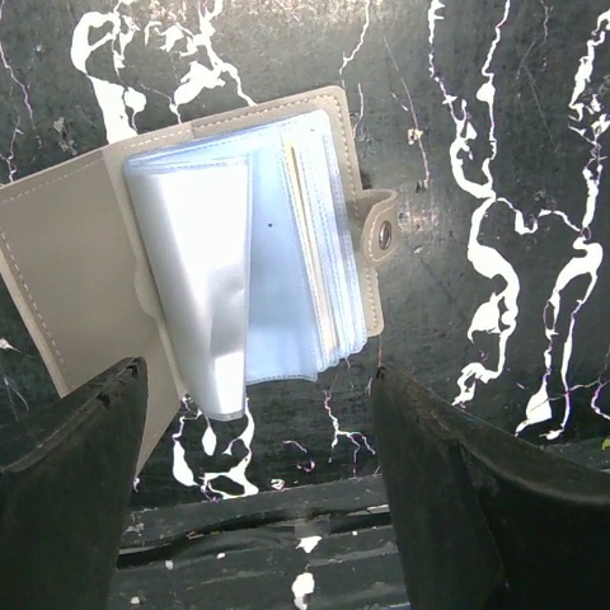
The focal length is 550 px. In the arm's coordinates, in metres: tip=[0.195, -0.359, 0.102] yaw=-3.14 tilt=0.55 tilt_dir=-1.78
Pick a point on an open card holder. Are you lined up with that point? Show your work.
Open card holder: at (64, 273)
Where the gripper would land: (239, 310)
Gap right in the image ≈ -0.054 m
Gap up in the image ≈ 0.022 m
Image right, in the arm's axes = (cos(yaw), sin(yaw)) = (cos(-3.14), sin(-3.14)) = (-1.000, -0.002)
Image up, in the arm's axes = (-sin(yaw), cos(yaw)) = (0.002, -1.000)
Move = gap right * image right + gap up * image up = -0.054 * (-1.000, -0.002) + 0.022 * (0.002, -1.000) = (0.054, -0.022) m
Target = tip + move = (0.195, -0.359) + (0.054, -0.022) = (0.249, -0.381) m
Distance to move = sqrt(0.054^2 + (-0.022)^2) = 0.058 m
Lined up (within 0.02 m)? 0.058 >= 0.02, so no
